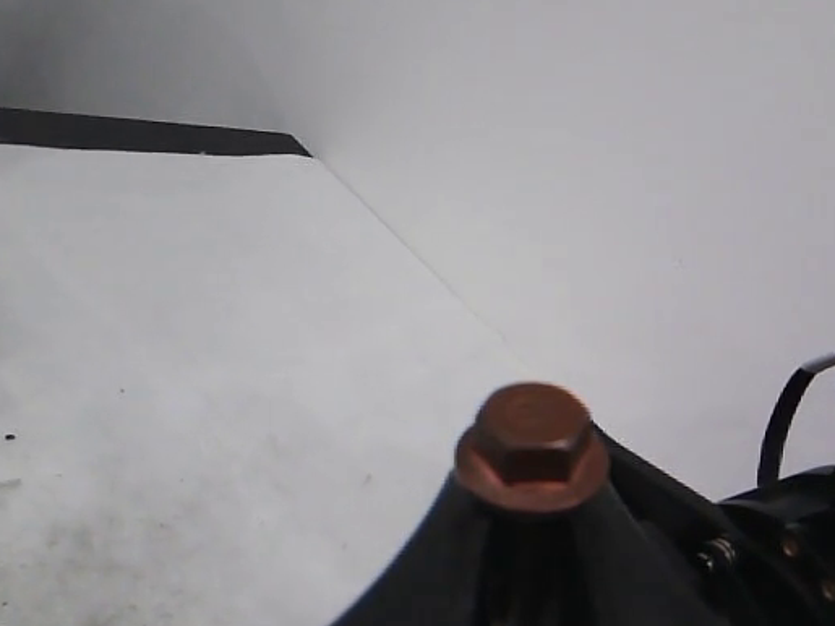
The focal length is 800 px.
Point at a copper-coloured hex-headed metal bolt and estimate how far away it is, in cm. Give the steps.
Location: (532, 454)
Edge pixels: (479, 414), (595, 492)
Span in pixels = sqrt((595 - 479)^2 + (492 - 414)^2) = 140 px
Actual span ≈ 1.7 cm
Depth = focal length * actual span / span in pixels = 800 * 1.7 / 140 = 9.7 cm
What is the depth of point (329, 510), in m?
0.49
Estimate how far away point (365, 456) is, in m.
0.55
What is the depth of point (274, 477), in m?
0.48
